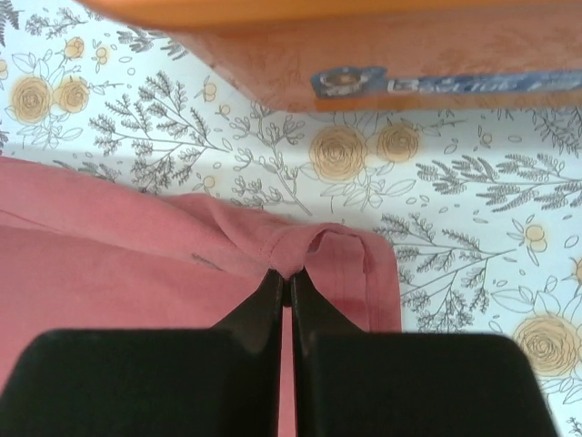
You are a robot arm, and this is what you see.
Q1. Please tell me the depth of the surface at (524, 304) as seen from the camera. A rough figure will do. Don't use digits.
A1. twenty-three centimetres

Q2. From where this photo was taken, how far away is the surface at (332, 54)? A rough figure will do. Don't use digits.
A2. thirteen centimetres

Q3. Tell me the distance between the surface at (406, 144) and the surface at (45, 71). A rough figure will do. Don't use digits.
A3. thirty centimetres

Q4. the depth at the surface at (406, 144)? A rough figure will do. Don't use digits.
A4. twenty-four centimetres

